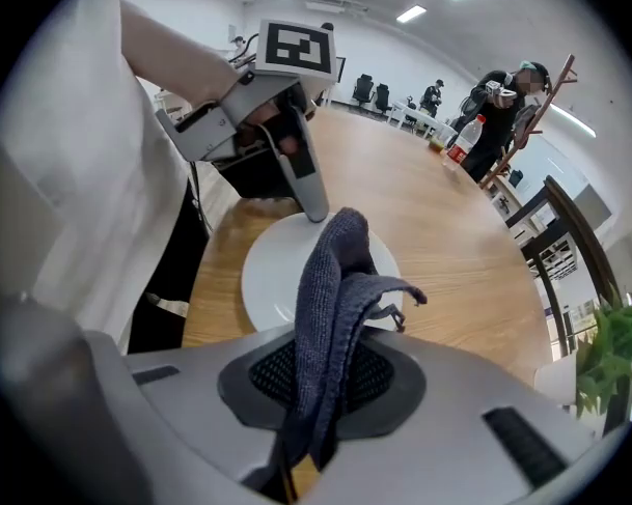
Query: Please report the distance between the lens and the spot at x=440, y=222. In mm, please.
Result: 233mm.
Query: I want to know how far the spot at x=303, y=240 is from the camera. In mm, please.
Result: 166mm.
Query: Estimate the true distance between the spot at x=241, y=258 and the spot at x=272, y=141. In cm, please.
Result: 11.3cm.
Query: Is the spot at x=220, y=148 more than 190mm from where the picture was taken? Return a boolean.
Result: False
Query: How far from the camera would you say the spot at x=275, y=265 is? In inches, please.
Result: 5.8in.
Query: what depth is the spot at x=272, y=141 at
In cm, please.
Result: 11.3cm.
